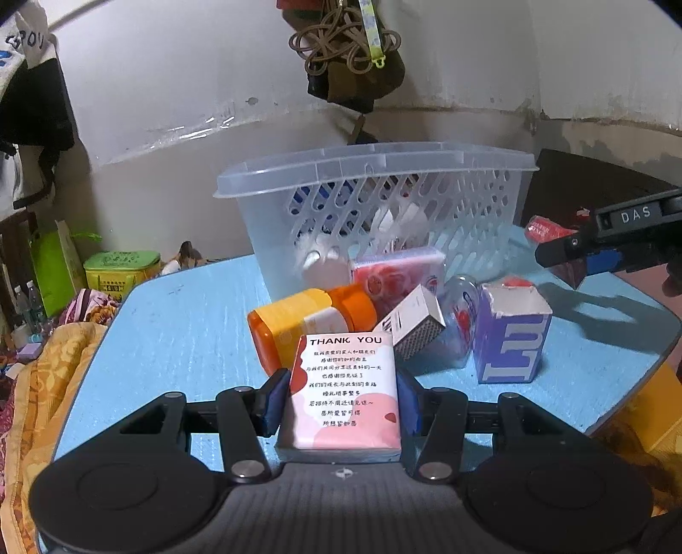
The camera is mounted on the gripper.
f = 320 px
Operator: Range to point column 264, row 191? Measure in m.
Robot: 0.182 meters
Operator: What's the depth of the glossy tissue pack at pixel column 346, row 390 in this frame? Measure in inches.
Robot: 4.7 inches
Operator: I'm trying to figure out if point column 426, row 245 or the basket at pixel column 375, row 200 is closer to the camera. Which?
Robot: The basket at pixel column 375, row 200
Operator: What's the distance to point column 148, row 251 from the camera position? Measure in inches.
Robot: 37.2 inches
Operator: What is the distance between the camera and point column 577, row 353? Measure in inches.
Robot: 7.3 inches
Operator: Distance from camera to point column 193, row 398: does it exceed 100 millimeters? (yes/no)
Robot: Yes
